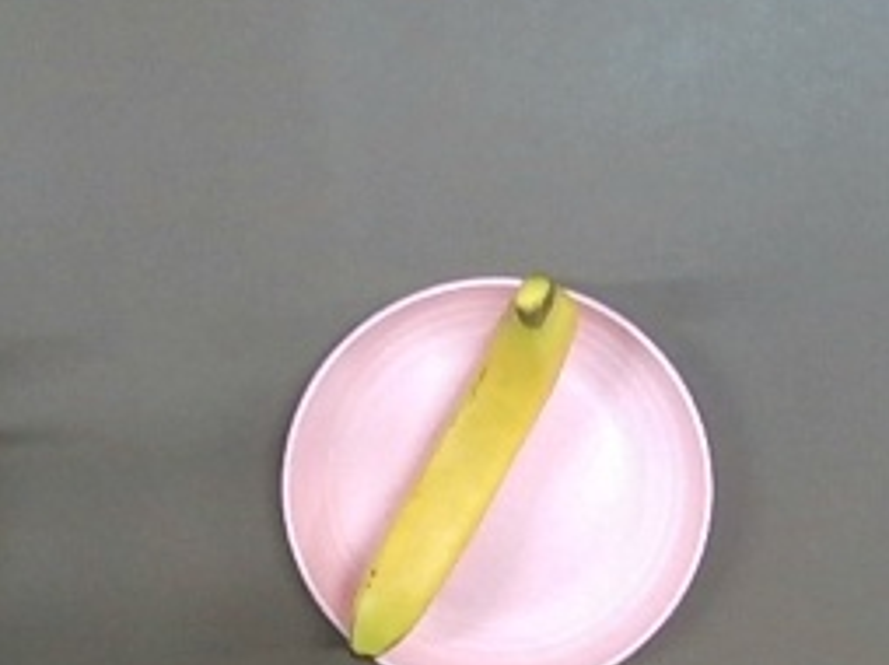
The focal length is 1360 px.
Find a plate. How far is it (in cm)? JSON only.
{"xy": [621, 523], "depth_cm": 64.2}
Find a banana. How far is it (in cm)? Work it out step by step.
Location: (467, 463)
Endpoints: (360, 655), (563, 291)
Size in pixels = sqrt((563 - 360)**2 + (655 - 291)**2) = 417 px
True size ~ 18.7 cm
Depth = focal length * true size / size in pixels = 1360 * 18.7 / 417 = 61.0 cm
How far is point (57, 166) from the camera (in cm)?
63.1
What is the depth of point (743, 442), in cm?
64.3
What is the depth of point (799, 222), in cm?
62.7
